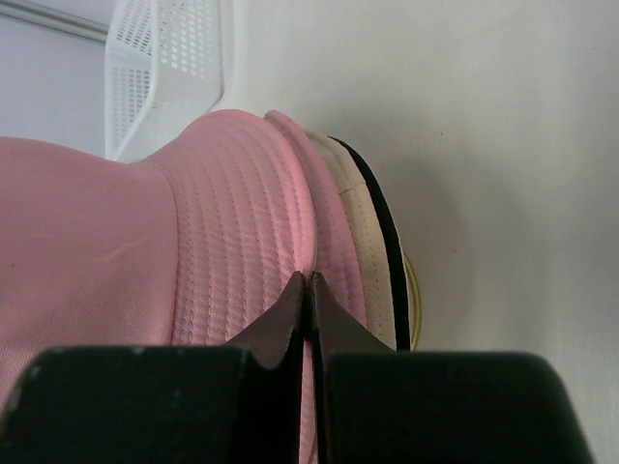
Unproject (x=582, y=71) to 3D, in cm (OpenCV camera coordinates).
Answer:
(13.5, -8.2, 18.8)

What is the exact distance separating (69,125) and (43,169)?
71.5 cm

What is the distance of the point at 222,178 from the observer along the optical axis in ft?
0.552

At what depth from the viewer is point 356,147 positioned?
0.318 metres

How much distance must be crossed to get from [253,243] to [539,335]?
0.163 metres

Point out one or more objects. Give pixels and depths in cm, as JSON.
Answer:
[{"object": "black brim", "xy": [395, 255], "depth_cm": 16.8}, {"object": "beige brim", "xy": [374, 259], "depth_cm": 16.3}]

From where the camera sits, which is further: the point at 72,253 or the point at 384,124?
the point at 384,124

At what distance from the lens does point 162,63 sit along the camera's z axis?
17.83 inches

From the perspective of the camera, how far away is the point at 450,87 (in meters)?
0.247

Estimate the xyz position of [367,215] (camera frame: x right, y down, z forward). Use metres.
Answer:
(0.024, -0.009, 0.168)

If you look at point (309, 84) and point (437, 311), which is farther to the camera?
point (309, 84)

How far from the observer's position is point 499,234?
22.1cm

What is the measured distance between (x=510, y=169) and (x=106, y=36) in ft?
2.810

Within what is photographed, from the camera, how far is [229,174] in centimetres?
16.8

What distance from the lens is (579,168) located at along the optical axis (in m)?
0.188

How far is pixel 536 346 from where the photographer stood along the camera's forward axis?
8.03 inches

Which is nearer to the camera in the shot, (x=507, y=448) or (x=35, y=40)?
(x=507, y=448)
